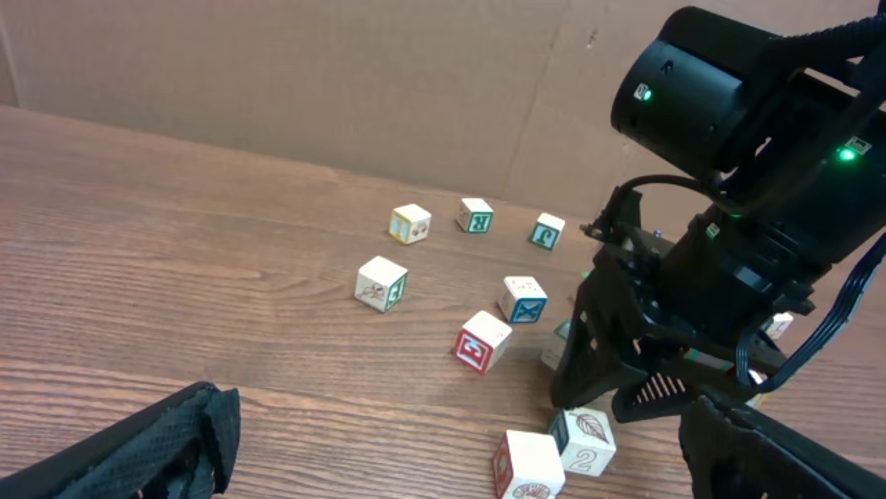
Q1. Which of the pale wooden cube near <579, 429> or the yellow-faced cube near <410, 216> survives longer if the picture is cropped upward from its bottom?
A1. the yellow-faced cube

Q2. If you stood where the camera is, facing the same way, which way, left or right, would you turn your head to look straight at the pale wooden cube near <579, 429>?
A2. right

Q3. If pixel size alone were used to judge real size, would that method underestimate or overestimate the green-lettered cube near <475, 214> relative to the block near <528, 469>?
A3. underestimate

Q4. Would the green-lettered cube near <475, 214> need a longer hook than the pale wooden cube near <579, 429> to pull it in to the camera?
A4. yes

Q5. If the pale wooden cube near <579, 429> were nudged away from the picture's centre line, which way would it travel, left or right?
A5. right

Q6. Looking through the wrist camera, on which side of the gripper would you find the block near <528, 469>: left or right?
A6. right

